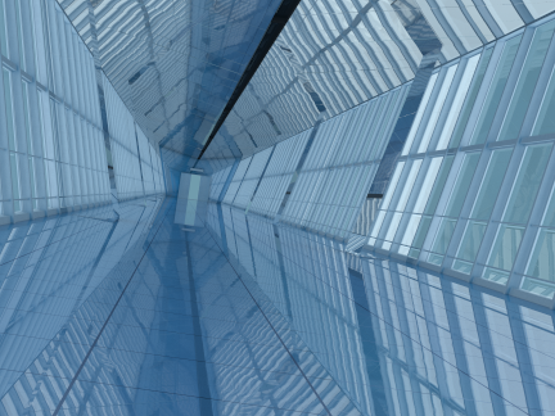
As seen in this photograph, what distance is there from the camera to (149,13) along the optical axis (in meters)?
22.1

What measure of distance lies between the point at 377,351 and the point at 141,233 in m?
11.9

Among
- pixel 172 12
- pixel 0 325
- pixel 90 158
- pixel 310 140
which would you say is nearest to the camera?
pixel 0 325

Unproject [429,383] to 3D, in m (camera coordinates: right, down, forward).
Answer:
(0.76, 0.82, 6.18)

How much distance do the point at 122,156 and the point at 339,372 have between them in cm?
3590

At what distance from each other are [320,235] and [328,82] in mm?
6547

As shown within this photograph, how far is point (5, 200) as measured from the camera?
51.0ft

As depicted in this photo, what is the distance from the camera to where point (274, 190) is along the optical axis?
2401 inches

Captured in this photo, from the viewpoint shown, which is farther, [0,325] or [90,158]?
[90,158]

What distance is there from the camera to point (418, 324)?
31.3 ft

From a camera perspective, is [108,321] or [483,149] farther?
[483,149]

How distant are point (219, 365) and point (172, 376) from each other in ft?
1.85

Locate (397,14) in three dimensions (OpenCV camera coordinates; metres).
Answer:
(1.99, -3.03, 18.06)

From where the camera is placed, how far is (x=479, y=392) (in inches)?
242

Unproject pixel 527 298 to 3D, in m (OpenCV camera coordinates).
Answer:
(3.24, 1.07, 15.59)

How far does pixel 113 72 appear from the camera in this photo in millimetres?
40053

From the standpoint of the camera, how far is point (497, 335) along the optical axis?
958 cm

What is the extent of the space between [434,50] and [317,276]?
1081 centimetres

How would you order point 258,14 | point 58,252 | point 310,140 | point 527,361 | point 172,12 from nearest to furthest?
point 527,361, point 58,252, point 258,14, point 172,12, point 310,140

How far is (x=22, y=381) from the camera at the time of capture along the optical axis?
14.7 feet

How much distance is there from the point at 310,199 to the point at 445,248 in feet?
22.5

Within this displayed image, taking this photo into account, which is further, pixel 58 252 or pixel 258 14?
pixel 258 14

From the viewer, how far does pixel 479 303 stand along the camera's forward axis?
44.0 feet
